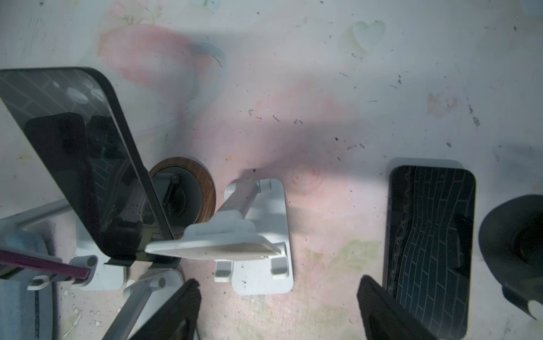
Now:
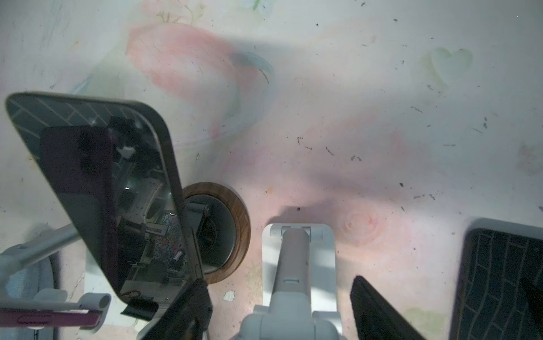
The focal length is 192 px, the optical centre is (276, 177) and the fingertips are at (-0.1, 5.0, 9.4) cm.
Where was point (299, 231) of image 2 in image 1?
[250, 183]
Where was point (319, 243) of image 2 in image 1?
[269, 193]
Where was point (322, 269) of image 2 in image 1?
[275, 215]
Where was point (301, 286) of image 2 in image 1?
[237, 207]
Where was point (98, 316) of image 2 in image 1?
[87, 271]
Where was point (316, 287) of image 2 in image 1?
[271, 232]
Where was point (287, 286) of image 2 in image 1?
[225, 208]
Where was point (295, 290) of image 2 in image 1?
[230, 209]
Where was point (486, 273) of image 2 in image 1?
[406, 200]
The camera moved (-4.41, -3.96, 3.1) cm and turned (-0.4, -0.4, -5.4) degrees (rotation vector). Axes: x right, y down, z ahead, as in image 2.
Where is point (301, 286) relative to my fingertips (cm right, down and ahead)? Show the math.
In image 1: (237, 207)
Lens distortion: small
Corrected for the turn = (237, 207) rotated by (0.4, 0.4, 5.4) degrees = (236, 202)
Shift in y = 202 − 286 = -84 px
Pixels from centre = 202 − 177 = 25 px
Depth = (focal length × move down − pixels from centre × move ahead) / shift = (192 × (-3.96) − 25 × 3.1) / (-84) = (-760.32 − 77.5) / (-84) = -837.82 / (-84) = 10.0 cm
Right of the camera ≈ 1.3 cm
Down from the camera ≈ 5.3 cm
Offset = (right, down, depth) − fingertips = (1.3, 5.3, 10.0) − (-0.1, 5.0, 9.4) = (1.4, 0.3, 0.6) cm
Is that point where the fingertips would close? yes
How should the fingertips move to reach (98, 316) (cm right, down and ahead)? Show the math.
In image 1: (87, 271)
Lens distortion: small
Corrected for the turn = (87, 271) rotated by (0.4, 0.4, 5.4) degrees = (82, 251)
Shift in y = 251 − 316 = -65 px
Pixels from centre = 251 − 177 = 74 px
Depth = (focal length × move down − pixels from centre × move ahead) / shift = (192 × (-3.96) − 74 × 3.1) / (-65) = (-760.32 − 229.4) / (-65) = -989.72 / (-65) = 15.2 cm
Right of the camera ≈ -14.2 cm
Down from the camera ≈ 10.3 cm
Offset = (right, down, depth) − fingertips = (-14.2, 10.3, 15.2) − (-0.1, 5.0, 9.4) = (-14.1, 5.3, 5.8) cm
Is that point where the fingertips would close? no
